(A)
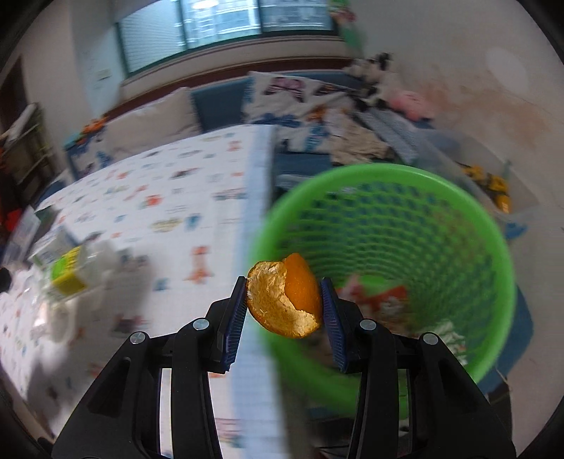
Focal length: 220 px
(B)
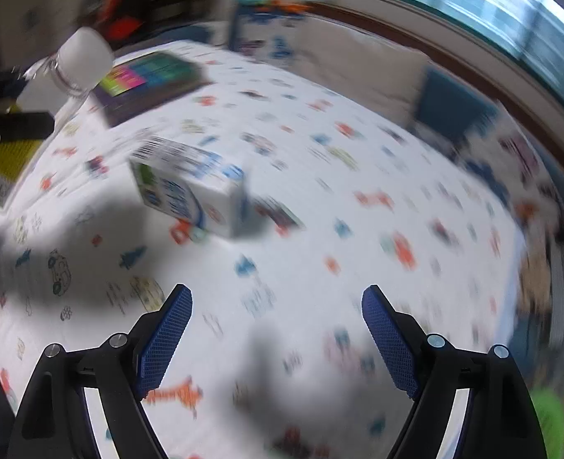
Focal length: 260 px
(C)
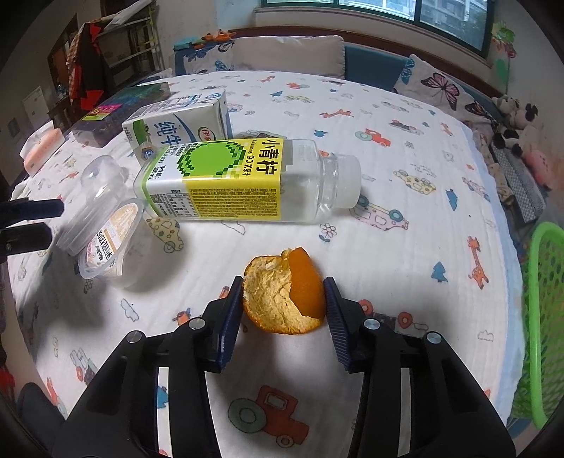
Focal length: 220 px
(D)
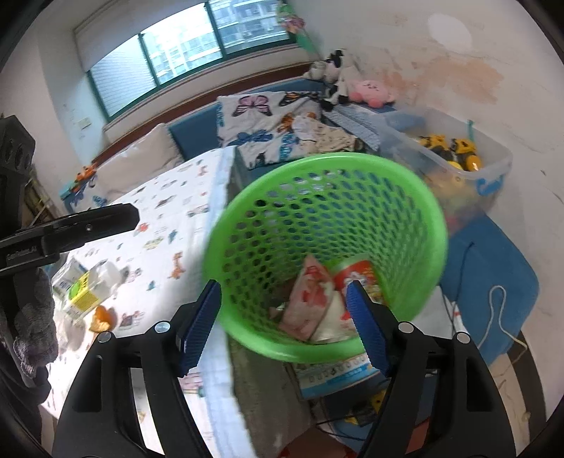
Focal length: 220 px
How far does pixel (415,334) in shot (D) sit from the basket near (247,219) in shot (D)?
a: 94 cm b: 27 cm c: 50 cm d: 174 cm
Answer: b
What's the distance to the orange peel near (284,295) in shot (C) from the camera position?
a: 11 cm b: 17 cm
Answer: a
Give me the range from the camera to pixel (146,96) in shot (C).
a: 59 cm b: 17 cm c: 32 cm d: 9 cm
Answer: c
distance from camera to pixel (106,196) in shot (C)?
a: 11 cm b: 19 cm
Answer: b
